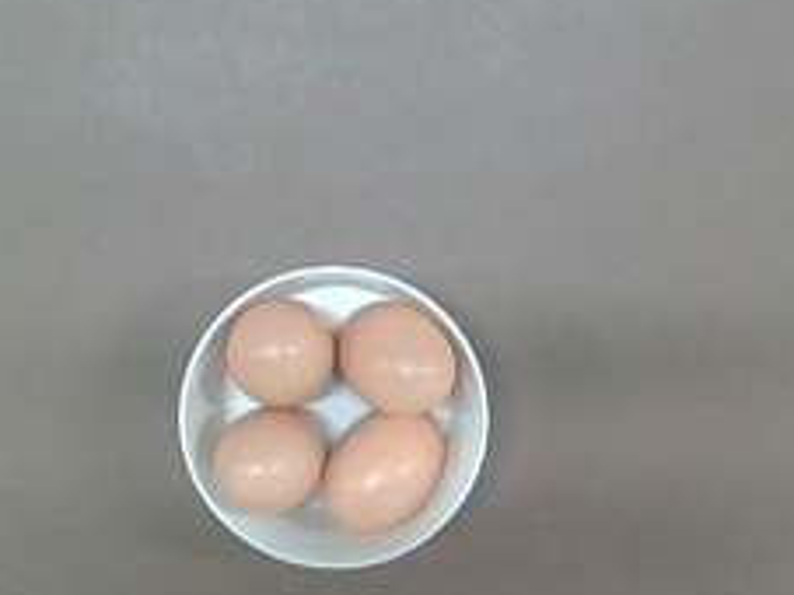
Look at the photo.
Would a negative result for the width of the top egg near (x=281, y=355) minus the width of the bowl near (x=302, y=537) indicate a calculation mistake? Answer in JSON.
Answer: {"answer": "no"}
Could a hand that only just wraps around the top egg near (x=281, y=355) manage to wrap around the bowl near (x=302, y=537)? Answer in JSON.
Answer: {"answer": "no"}
